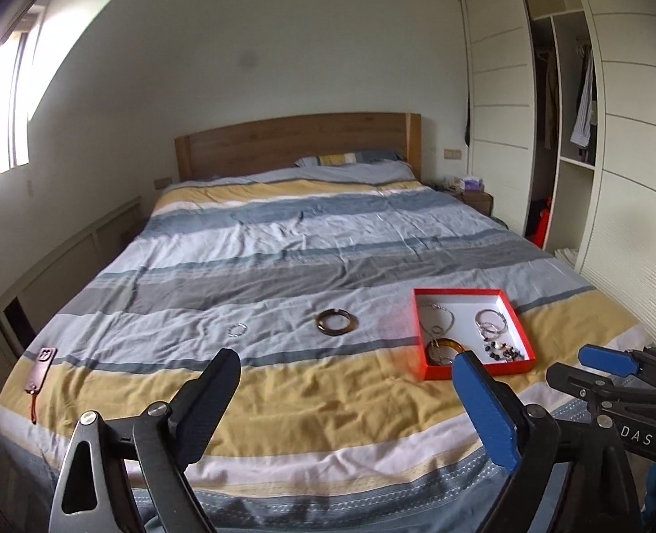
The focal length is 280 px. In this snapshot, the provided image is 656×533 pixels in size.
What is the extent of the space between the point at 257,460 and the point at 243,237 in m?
0.82

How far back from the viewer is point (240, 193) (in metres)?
1.54

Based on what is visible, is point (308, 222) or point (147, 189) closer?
point (308, 222)

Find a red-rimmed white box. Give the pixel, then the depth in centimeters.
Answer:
[464,326], 49.0 centimeters

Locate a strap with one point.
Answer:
[41, 366]

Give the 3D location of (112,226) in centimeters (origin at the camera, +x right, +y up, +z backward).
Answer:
(-156.8, 30.0, -154.4)

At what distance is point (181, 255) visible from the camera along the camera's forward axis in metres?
0.90

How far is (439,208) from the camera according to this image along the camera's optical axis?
3.915 feet

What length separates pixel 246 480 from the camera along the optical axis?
255mm

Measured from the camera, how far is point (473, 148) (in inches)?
76.88

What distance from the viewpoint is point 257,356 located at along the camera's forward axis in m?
0.47

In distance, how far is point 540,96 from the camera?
109.7cm

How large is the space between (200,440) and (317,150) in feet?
6.63

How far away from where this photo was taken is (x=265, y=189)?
5.105ft

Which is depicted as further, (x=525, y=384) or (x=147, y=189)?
(x=147, y=189)

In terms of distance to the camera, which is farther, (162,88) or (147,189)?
(147,189)

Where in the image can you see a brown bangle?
(336, 321)

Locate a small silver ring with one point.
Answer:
(237, 329)

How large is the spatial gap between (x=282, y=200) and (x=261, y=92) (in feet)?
3.26

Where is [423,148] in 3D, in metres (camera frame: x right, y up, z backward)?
(0.751, 0.959, -1.996)

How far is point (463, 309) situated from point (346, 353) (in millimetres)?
270
